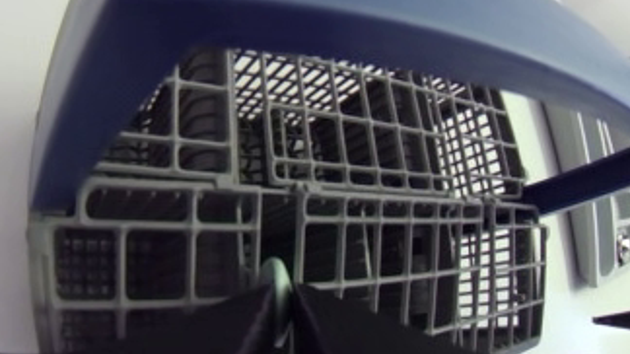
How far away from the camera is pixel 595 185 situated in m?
0.174

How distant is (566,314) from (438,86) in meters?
0.387

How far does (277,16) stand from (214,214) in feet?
0.323

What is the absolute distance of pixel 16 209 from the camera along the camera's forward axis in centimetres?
18.7

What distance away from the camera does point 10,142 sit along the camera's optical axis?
193mm

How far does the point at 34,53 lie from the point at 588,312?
635mm

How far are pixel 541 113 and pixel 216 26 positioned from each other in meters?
0.579

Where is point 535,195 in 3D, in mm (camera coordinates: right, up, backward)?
(113, -9, -205)

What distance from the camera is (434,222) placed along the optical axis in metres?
0.170

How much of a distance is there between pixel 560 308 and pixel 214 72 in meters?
0.471

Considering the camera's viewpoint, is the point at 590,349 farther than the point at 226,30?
Yes

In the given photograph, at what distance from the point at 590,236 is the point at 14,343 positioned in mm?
562

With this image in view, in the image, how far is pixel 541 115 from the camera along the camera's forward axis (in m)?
0.520

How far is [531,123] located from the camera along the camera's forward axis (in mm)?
496

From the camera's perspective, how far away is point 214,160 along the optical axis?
0.131 metres

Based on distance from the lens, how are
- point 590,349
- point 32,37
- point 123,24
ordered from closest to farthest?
point 123,24
point 32,37
point 590,349

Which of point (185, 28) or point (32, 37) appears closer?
point (185, 28)

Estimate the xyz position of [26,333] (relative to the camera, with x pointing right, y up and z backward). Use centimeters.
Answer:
(-14.1, -7.8, -17.4)

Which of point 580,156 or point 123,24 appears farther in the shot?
point 580,156

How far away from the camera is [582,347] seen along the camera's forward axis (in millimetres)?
452

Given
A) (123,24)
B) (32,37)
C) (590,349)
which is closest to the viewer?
(123,24)

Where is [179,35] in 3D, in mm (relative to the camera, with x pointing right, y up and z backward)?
(-12, 13, -38)

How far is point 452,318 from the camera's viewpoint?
173mm
